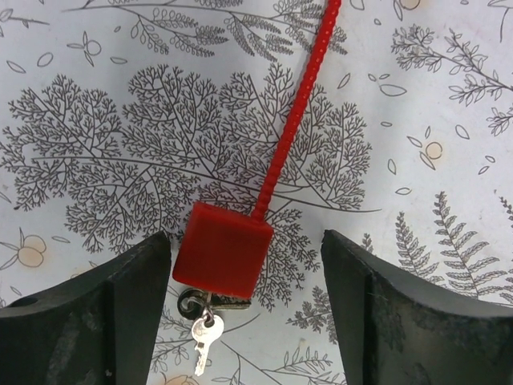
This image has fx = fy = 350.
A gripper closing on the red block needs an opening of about 0.032 m.
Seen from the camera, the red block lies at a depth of 0.133 m.
